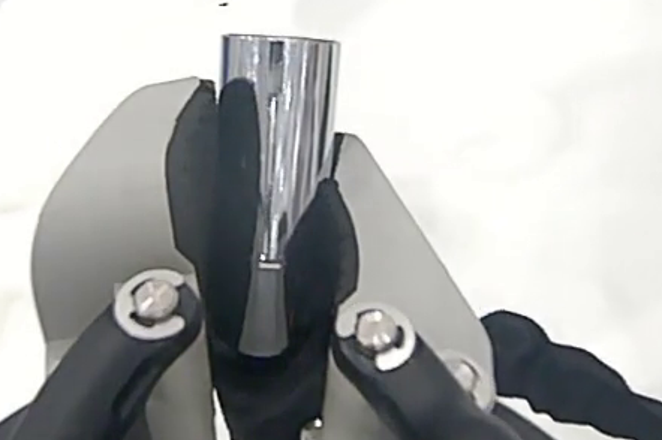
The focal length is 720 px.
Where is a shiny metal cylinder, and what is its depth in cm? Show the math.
Pixel: (289, 71)
Opposite edges: (268, 355), (280, 37)
Apparent size = sqrt((280 - 268)**2 + (355 - 37)**2) = 318 px
Actual size ~ 5.1 cm
Distance = focal length * actual size / apparent size = 720 * 5.1 / 318 = 11.5 cm
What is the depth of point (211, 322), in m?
0.12
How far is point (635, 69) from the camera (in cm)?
39.2
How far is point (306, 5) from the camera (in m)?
0.53
